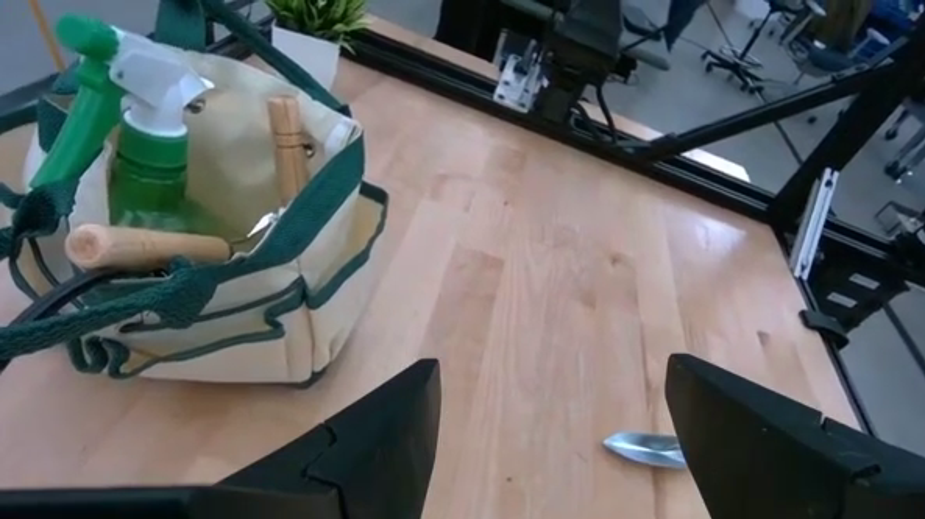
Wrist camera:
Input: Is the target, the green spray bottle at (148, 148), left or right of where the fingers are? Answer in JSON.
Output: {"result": "left"}
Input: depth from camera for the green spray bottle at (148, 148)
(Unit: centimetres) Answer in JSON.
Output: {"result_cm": 25.1}
